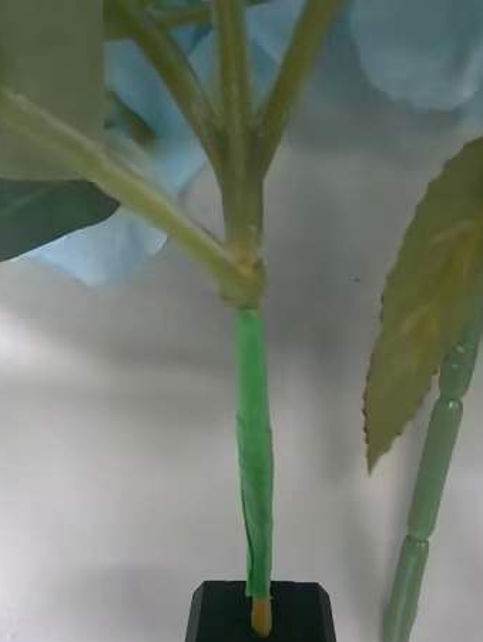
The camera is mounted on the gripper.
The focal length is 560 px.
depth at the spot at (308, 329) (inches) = 4.7
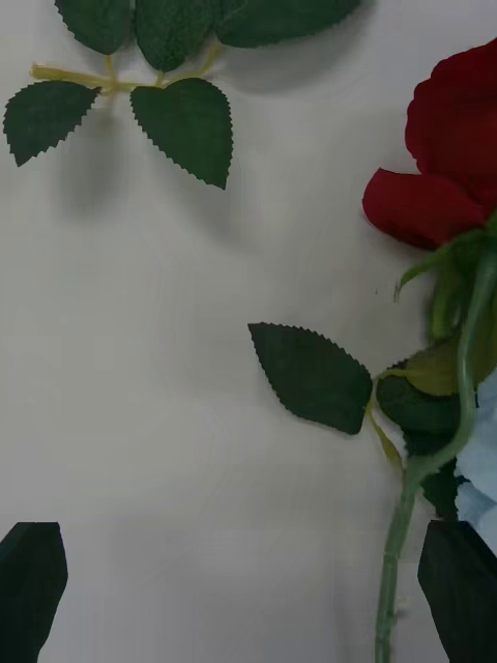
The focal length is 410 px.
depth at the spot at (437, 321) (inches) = 6.3
